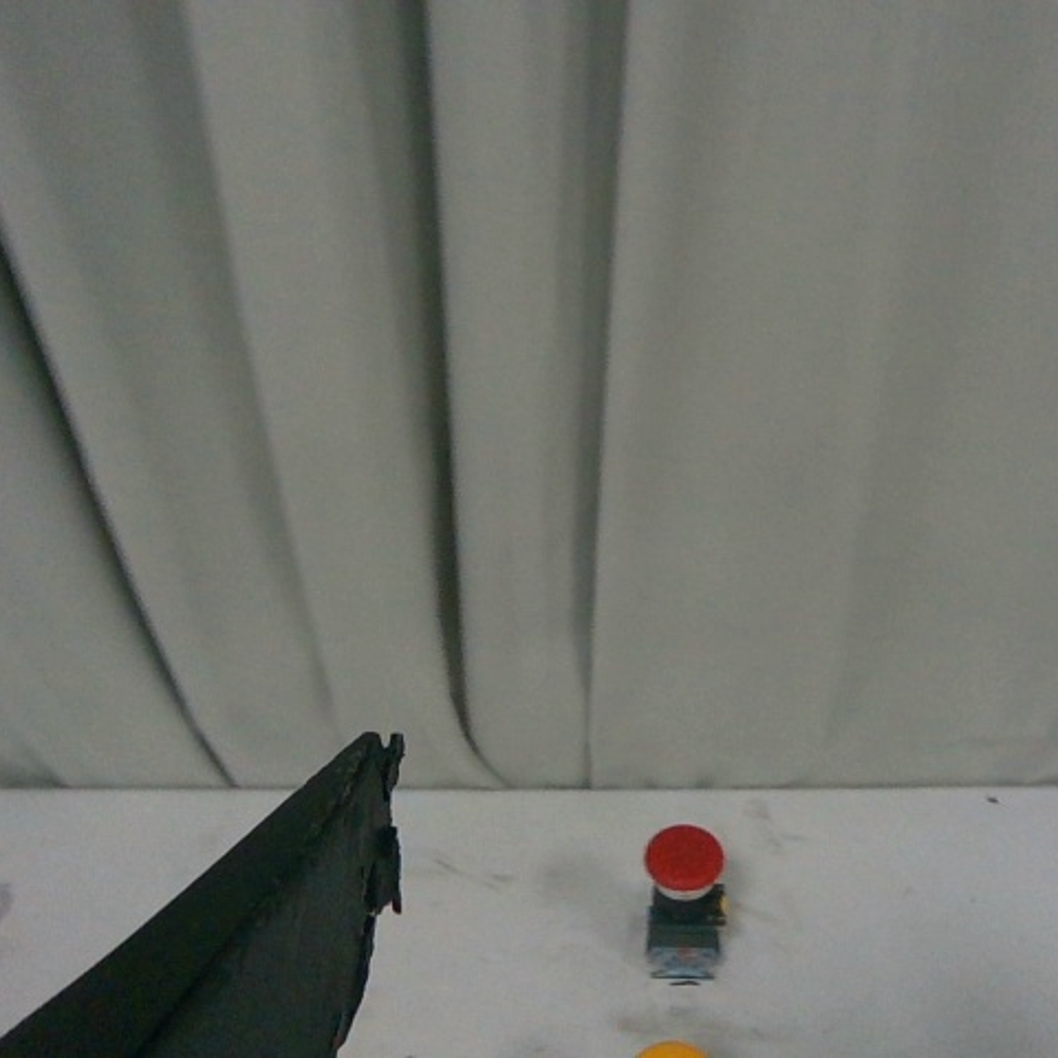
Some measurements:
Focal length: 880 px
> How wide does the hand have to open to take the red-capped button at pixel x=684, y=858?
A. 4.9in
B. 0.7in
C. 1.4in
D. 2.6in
C
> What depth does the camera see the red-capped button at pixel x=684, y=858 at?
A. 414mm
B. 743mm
A
